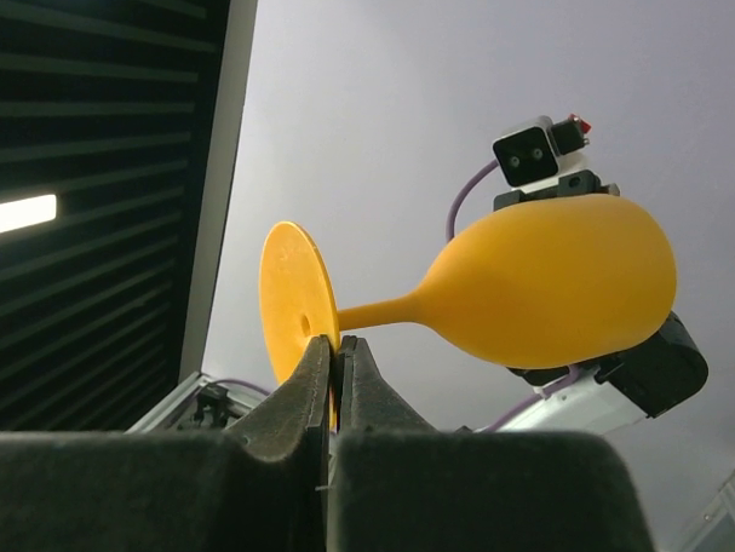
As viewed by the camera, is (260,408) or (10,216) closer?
(260,408)

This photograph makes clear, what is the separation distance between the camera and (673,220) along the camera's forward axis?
2.055ft

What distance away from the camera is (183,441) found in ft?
0.11

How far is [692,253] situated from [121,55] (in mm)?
2287

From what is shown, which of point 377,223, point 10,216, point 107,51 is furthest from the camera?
point 107,51

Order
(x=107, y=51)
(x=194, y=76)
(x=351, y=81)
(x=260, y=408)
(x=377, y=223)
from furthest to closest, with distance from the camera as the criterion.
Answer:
(x=194, y=76), (x=107, y=51), (x=377, y=223), (x=351, y=81), (x=260, y=408)

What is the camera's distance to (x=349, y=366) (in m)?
0.11

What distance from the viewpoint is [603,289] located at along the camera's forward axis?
15.5 centimetres

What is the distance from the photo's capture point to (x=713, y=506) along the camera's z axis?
749mm

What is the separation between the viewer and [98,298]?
231.7 centimetres

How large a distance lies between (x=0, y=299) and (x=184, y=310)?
1214 mm

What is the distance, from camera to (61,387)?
2.28 m

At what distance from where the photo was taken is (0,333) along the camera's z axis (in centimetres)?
189.6

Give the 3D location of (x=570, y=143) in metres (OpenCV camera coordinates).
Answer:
(0.146, -0.095, 0.341)

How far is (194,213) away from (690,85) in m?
2.64

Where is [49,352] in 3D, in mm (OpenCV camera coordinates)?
(-1457, 352, 2135)

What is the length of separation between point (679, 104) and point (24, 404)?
2585 millimetres

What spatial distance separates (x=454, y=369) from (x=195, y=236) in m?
2.43

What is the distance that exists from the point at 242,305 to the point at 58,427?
81.80 inches

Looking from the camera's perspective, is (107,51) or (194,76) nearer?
(107,51)

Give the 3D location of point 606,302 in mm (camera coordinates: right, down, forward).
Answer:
(79, 9, 156)

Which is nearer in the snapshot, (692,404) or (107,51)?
(692,404)

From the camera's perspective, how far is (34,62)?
1718 mm
